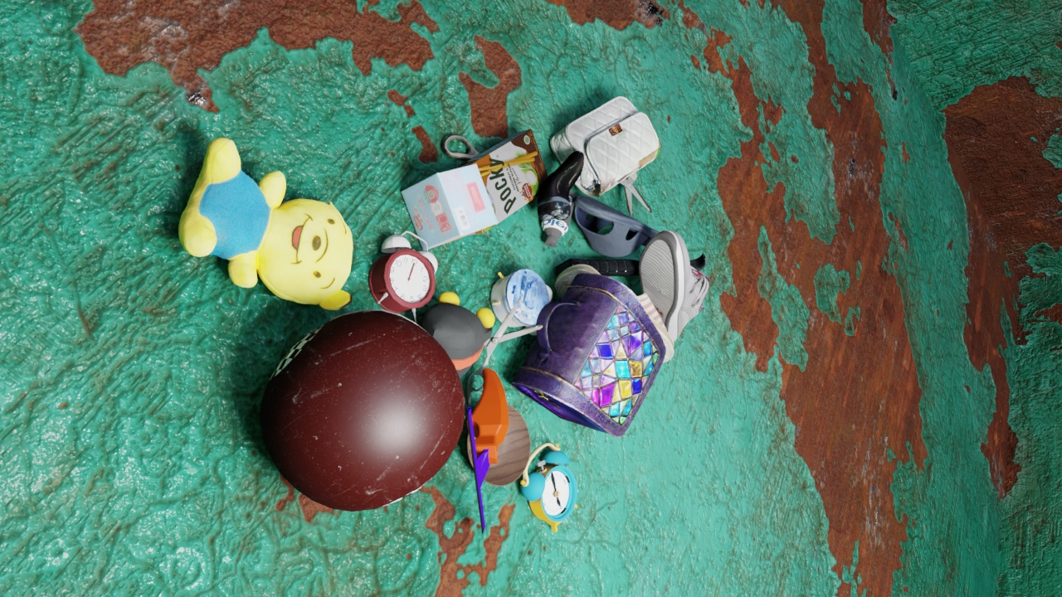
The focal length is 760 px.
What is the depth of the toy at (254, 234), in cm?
90.8
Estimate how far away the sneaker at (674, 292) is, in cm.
132.9
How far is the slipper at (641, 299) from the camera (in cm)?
129.5
